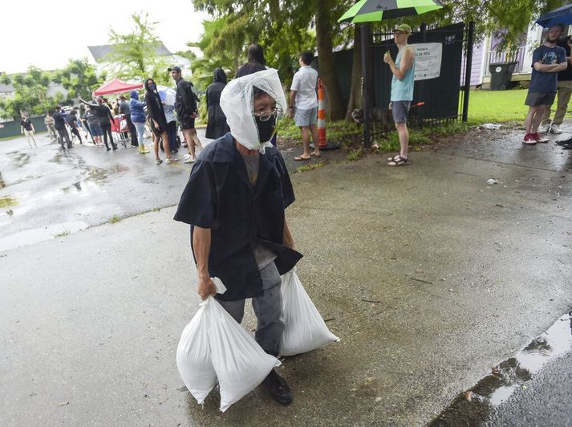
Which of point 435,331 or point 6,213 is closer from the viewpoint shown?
point 435,331

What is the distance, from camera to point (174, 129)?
32.2ft

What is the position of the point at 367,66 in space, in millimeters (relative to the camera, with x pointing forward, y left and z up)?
(7016, -1511, 2719)

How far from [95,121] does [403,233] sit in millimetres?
13276

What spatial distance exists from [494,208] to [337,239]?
1.95 meters

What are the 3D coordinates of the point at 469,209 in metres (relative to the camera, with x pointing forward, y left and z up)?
(4.43, -2.14, 0.04)

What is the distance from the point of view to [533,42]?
17594 millimetres

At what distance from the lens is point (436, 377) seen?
7.20 ft

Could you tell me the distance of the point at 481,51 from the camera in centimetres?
2045

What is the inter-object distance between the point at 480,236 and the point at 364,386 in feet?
7.68

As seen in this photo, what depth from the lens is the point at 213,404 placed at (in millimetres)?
2150

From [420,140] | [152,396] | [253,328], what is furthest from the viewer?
[420,140]

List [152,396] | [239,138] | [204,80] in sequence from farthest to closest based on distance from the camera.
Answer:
[204,80]
[152,396]
[239,138]

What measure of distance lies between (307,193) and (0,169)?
1228 centimetres

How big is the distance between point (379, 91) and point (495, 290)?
6.56 m

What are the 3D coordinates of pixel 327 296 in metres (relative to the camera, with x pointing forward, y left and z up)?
(3.08, -0.34, -0.67)

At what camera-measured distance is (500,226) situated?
3.97 meters

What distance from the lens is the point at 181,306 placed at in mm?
3129

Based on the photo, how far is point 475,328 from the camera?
2564 millimetres

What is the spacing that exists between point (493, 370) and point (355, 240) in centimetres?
193

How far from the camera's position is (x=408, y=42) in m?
7.73

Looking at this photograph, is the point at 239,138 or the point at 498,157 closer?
the point at 239,138

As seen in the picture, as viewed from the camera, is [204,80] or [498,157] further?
[204,80]
